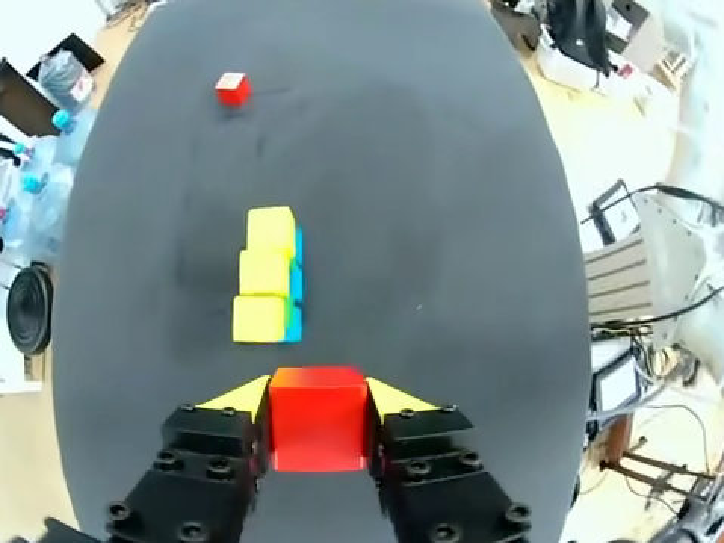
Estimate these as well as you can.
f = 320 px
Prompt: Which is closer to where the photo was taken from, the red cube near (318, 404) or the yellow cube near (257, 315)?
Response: the red cube

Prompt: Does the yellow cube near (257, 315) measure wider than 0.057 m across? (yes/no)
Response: no

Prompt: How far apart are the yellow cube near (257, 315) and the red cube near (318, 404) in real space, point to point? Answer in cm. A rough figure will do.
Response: around 13 cm

